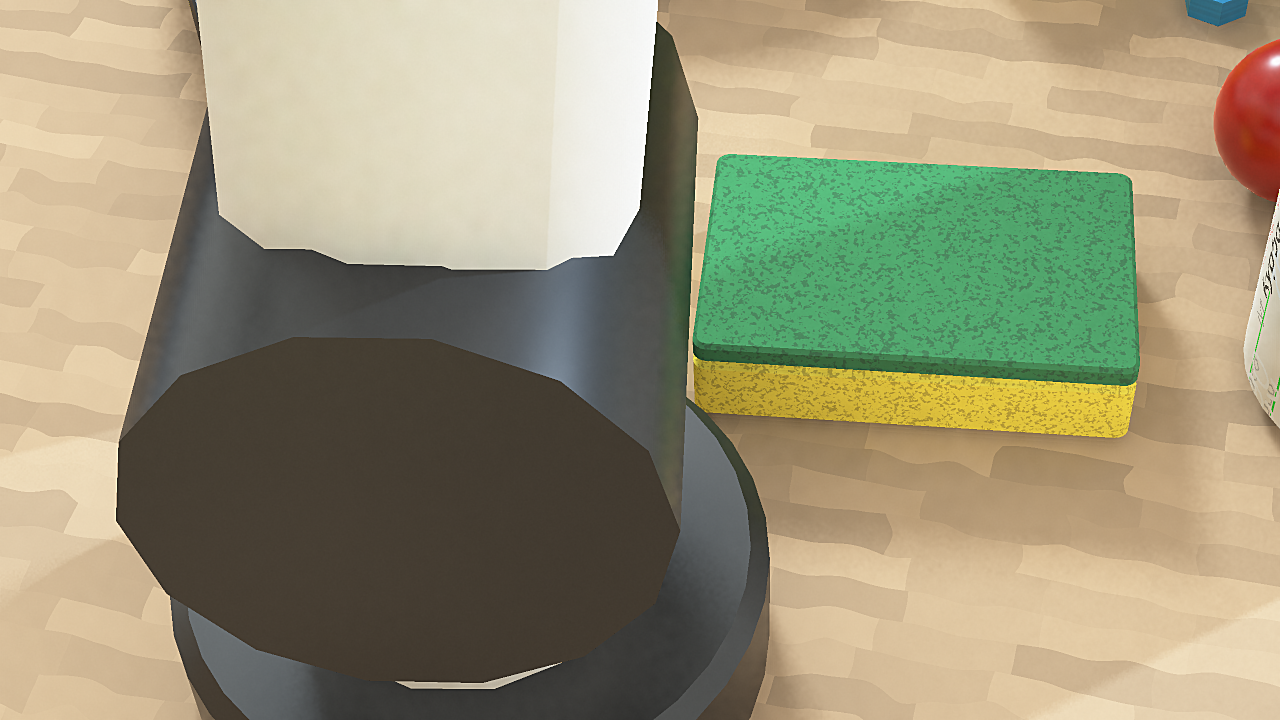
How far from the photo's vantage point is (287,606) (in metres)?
0.401

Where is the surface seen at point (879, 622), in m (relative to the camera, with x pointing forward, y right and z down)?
(0.496, 0.053, 0.058)

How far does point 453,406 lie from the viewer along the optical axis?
35.8 cm

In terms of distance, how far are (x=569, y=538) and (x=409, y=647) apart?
4.6cm

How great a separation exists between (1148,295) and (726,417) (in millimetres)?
113

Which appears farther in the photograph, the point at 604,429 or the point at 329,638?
the point at 329,638

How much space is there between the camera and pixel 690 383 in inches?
21.50

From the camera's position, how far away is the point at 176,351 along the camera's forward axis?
36.4 centimetres

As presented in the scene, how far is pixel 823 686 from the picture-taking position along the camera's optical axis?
48.6 centimetres

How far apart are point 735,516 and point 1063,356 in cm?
9.3

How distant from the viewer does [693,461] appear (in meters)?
0.484

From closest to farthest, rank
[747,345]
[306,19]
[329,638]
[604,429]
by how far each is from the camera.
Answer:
[306,19], [604,429], [329,638], [747,345]

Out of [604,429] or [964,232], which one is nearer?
[604,429]

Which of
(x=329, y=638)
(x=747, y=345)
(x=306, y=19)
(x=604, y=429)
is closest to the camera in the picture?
(x=306, y=19)

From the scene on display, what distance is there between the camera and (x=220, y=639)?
0.458m

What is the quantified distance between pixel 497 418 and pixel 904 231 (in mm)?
206

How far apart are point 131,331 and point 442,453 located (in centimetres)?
22.2

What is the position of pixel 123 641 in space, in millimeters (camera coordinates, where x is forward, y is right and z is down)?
(501, -116, 63)

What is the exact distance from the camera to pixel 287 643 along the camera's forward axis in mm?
410

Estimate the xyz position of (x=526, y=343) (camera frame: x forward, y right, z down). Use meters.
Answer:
(0.354, -0.018, -0.003)

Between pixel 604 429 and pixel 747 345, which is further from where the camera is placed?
pixel 747 345

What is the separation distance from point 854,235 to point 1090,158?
0.088m

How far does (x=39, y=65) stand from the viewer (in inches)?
25.09
